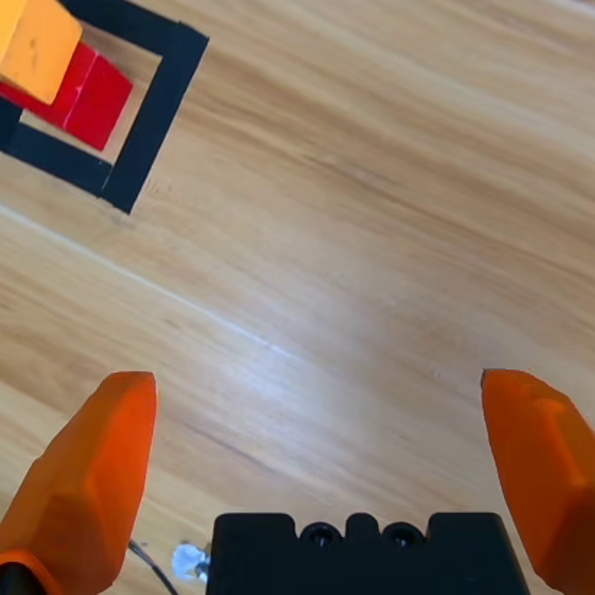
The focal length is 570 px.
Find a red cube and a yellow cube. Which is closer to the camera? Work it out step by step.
Red cube: at (93, 93), depth ≈ 27.5 cm
Yellow cube: at (26, 39), depth ≈ 23.3 cm
Depths: 23.3 < 27.5
Closer to the camera: yellow cube
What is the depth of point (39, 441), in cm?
32.8
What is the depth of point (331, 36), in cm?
28.8
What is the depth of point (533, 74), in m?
0.277
